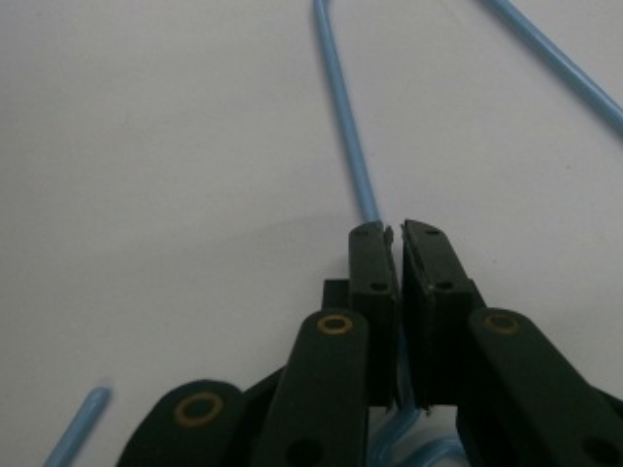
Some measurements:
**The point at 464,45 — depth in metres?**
0.134

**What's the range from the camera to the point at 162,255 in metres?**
0.117

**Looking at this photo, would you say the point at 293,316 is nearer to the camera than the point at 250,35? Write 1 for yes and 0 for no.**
1

